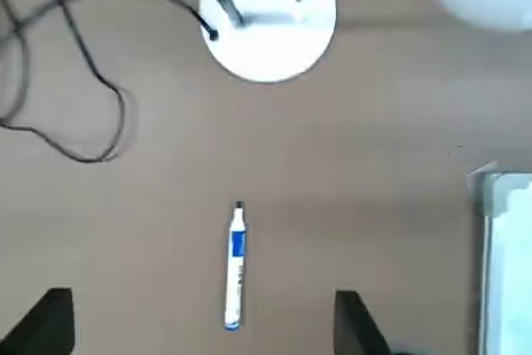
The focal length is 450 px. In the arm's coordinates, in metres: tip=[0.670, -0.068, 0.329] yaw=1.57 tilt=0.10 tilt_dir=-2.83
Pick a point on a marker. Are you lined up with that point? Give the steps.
Marker: pixel (236, 231)
Going straight down, the gripper lands at: (237, 190)
Error right in the picture ≈ 0.000 m
Error up in the picture ≈ -0.042 m
Picture right, in the arm's axes = (cos(yaw), sin(yaw)) = (cos(1.57), sin(1.57)) = (0.001, 1.000)
Picture up, in the arm's axes = (-sin(yaw), cos(yaw)) = (-1.000, 0.001)
Move = error right * picture right + error up * picture up = 0.000 * (0.001, 1.000) + (-0.042) * (-1.000, 0.001) = (0.042, 0.000) m
New position = tip + move = (0.670, -0.068) + (0.042, 0.000) = (0.712, -0.068) m
Length of the move = sqrt(0.042^2 + 0.000^2) = 0.042 m
Lined up (within 0.02 m)? 0.042 >= 0.02, so no
